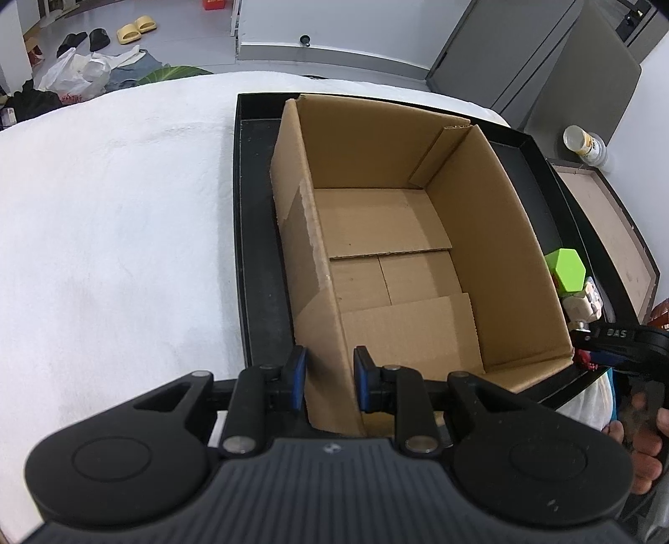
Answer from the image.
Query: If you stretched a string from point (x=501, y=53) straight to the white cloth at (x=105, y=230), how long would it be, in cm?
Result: Roughly 136.5 cm
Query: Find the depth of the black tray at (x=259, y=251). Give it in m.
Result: Roughly 0.237 m
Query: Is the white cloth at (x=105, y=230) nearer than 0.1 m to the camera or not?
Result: No
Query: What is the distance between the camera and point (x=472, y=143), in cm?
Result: Roughly 22.0 cm
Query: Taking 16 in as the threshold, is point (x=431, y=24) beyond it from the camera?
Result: Yes
